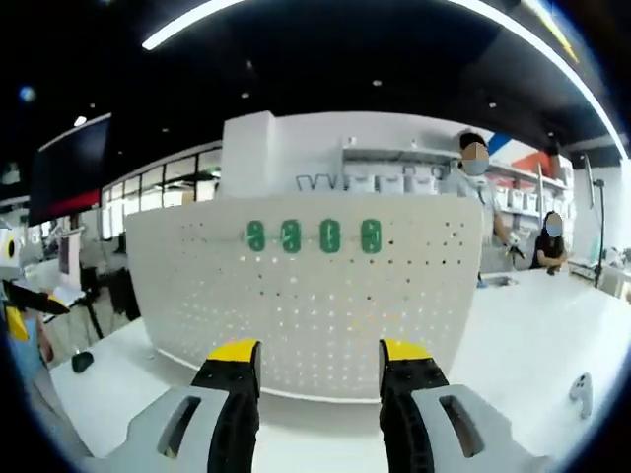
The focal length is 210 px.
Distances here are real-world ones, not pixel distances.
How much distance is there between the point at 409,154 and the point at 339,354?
7.838 ft

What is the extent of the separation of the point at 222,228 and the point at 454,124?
3358 millimetres

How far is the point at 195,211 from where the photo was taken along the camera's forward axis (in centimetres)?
29.6

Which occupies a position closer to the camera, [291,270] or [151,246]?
[291,270]

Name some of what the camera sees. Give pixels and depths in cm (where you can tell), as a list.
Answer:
- tabletop (533, 345)
- mounting plate (307, 296): 28.6 cm

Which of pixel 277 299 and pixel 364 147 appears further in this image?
pixel 364 147

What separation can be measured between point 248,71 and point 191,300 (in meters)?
2.42

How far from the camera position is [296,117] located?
2.61 meters

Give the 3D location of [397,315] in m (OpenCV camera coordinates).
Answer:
(0.111, 0.102, 0.270)

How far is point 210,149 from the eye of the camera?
3.28m

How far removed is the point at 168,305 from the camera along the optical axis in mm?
347

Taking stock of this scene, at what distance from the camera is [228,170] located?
258.5 centimetres

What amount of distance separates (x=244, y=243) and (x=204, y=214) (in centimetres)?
8.7

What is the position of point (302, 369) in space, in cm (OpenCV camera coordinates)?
(-2.9, 21.3, 31.1)

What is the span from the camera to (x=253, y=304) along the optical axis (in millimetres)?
303

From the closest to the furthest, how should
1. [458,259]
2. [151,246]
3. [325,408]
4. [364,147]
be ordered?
[458,259]
[325,408]
[151,246]
[364,147]

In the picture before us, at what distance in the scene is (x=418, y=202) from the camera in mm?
244

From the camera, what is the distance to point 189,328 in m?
0.34
